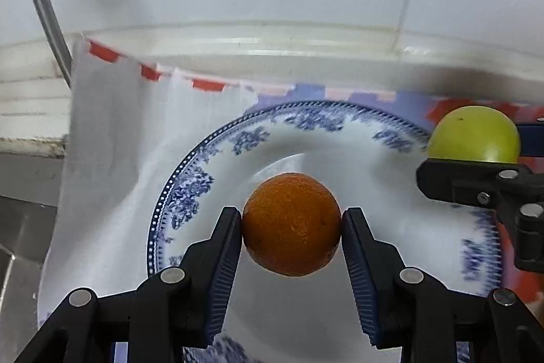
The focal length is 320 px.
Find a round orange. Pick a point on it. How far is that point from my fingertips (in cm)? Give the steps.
Where the fingertips would meet: at (290, 218), depth ~ 13.1 cm
Round orange: at (291, 232), depth ~ 10.9 cm
Forward = object depth - fingertip depth = 10.9 - 13.1 = -2.2 cm
Right of the fingertips ~ 0.0 cm
Down from the fingertips ~ -0.1 cm
Total distance = sqrt(forward**2 + right**2 + down**2) = sqrt((-2.2)**2 + 0.0**2 + (-0.1)**2) = 2.2 cm
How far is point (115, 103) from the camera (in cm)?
18.3
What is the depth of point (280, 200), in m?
0.115
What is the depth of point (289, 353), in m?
0.136
